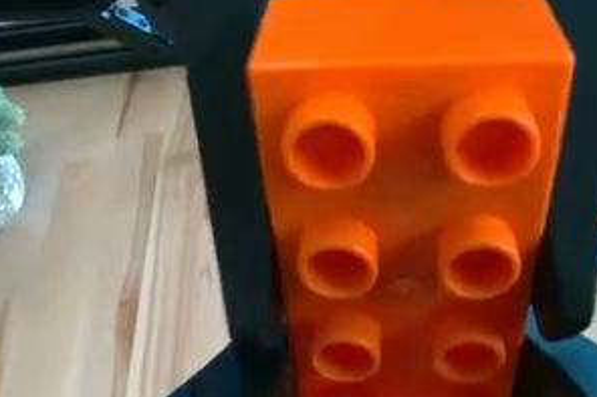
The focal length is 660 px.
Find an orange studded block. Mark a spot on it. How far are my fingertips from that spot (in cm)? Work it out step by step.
Where the fingertips would meet: pixel (395, 328), depth ≈ 10.9 cm
Orange studded block: pixel (410, 113), depth ≈ 6.7 cm
Ahead = object depth - fingertip depth = 6.7 - 10.9 = -4.2 cm
Right of the fingertips ≈ -0.3 cm
Down from the fingertips ≈ -2.9 cm
Total distance = √(ahead² + right² + down²) = √((-4.2)² + (-0.3)² + (-2.9)²) = 5.1 cm
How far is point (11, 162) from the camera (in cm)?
51.3
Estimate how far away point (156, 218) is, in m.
0.526
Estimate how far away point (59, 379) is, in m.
0.456
